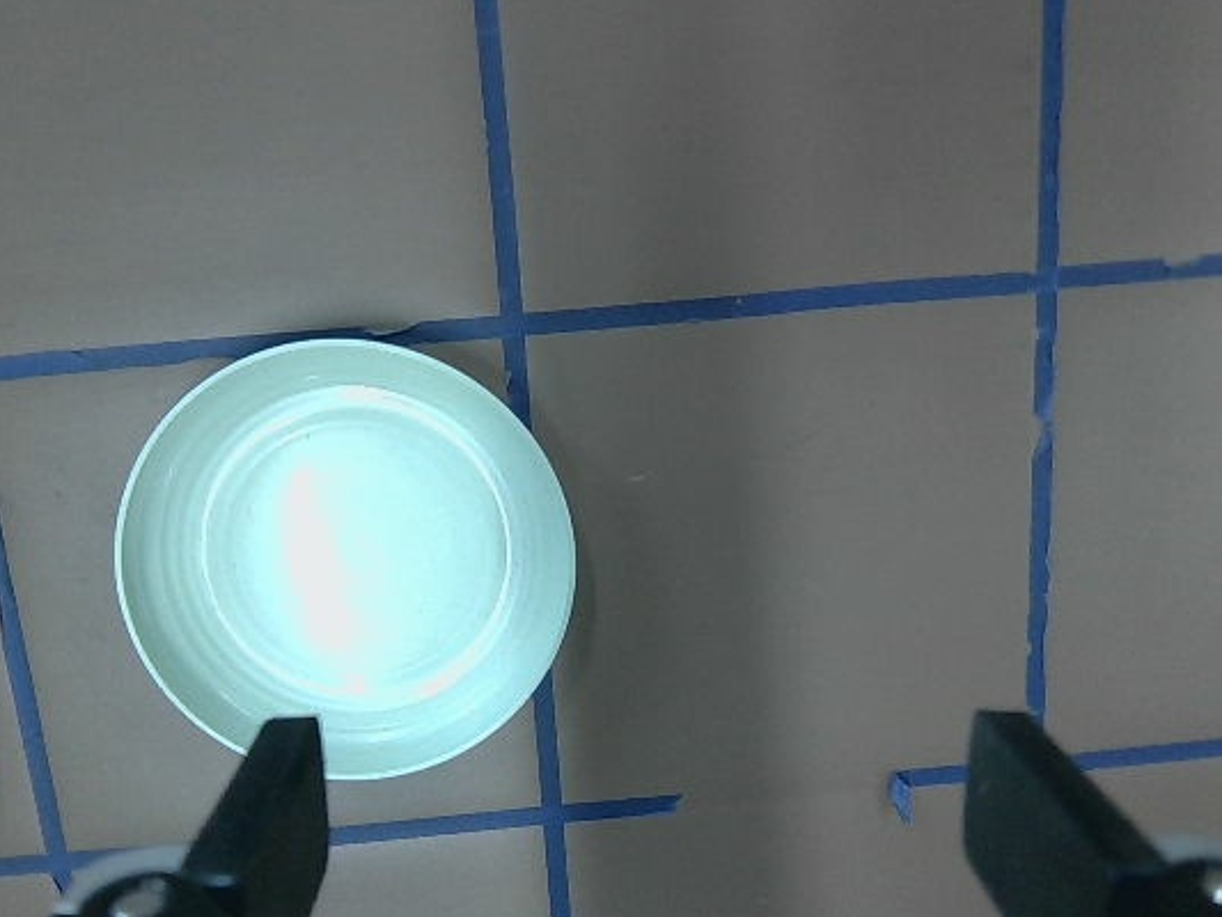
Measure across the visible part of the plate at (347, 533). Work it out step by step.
Real size ≈ 19.8 cm
Edges: (125, 495), (567, 618)
Size in the image = sqrt((567 - 125)^2 + (618 - 495)^2) = 459 px
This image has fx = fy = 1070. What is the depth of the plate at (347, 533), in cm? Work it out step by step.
Depth = focal length * real size / size in the image = 1070 * 19.8 / 459 = 46.2 cm
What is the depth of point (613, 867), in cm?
53.2
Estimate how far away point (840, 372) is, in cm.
48.4
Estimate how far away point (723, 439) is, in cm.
48.8
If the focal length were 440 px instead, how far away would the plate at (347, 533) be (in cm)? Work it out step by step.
Depth = focal length * real size / size in the image = 440 * 19.8 / 459 = 19.0 cm
